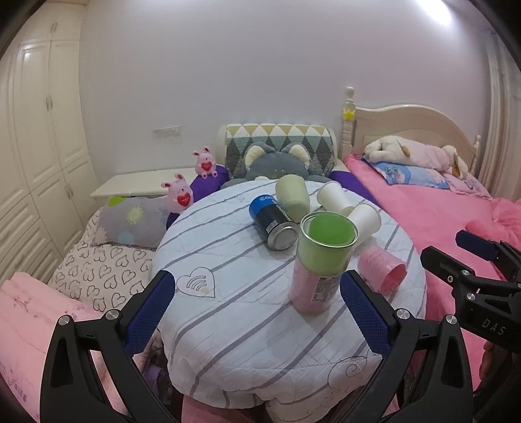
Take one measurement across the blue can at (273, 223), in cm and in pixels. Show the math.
Real span ≈ 12.3 cm
Endpoints: (255, 197), (290, 247)
Span in pixels = sqrt((290 - 255)^2 + (247 - 197)^2) = 61 px
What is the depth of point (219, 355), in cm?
20.2
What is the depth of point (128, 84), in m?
1.065
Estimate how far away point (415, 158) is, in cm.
100.4
